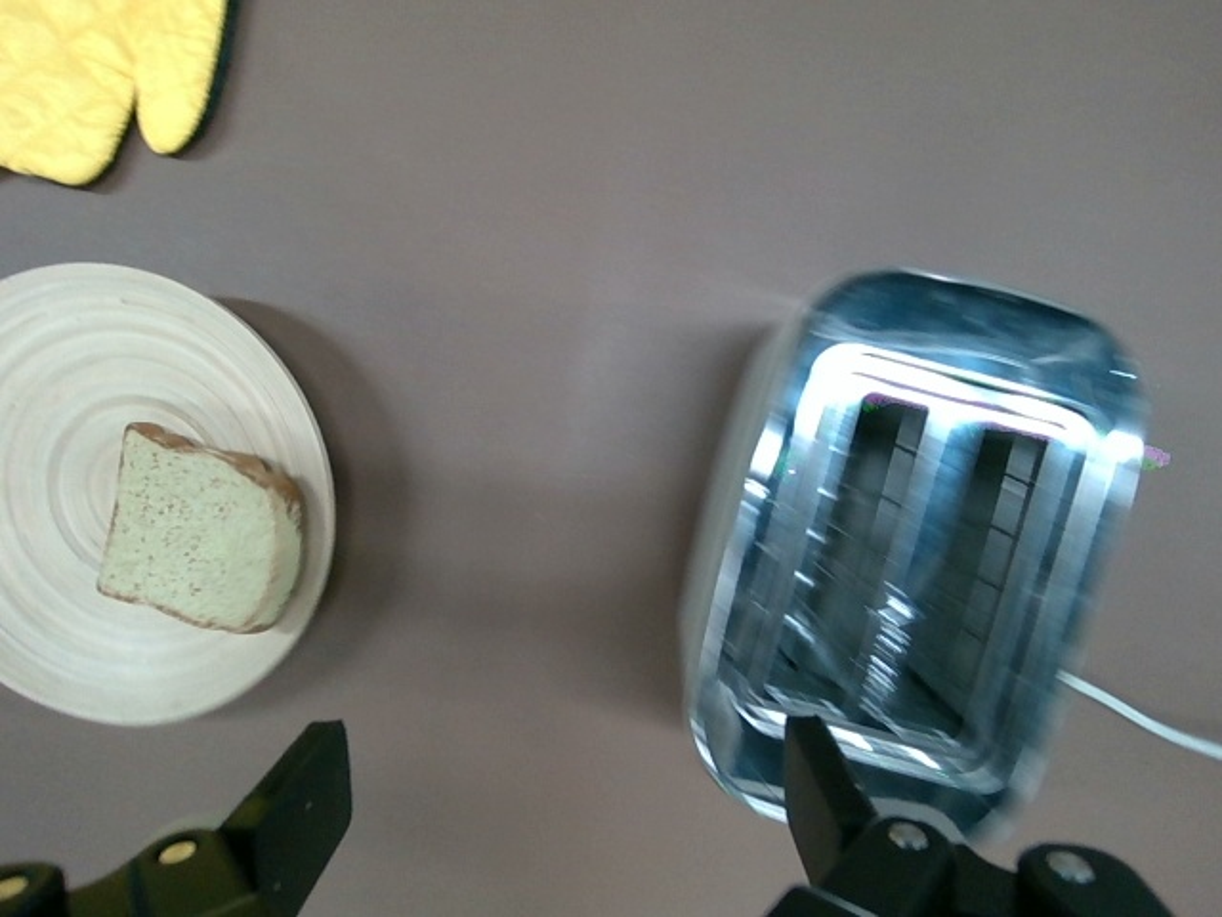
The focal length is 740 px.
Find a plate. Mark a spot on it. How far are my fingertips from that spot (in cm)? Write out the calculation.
Where the fingertips would meet: pixel (566, 730), depth ≈ 16.4 cm
Plate: pixel (107, 344), depth ≈ 49.0 cm
Forward = object depth − fingertip depth = 49.0 − 16.4 = 32.6 cm
Right of the fingertips ≈ -32.9 cm
Down from the fingertips ≈ -13.8 cm
Total distance = √(forward² + right² + down²) = √(32.6² + (-32.9)² + (-13.8)²) = 48.3 cm
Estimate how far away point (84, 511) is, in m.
0.51
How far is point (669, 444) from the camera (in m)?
0.49
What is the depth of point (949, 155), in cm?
47.5
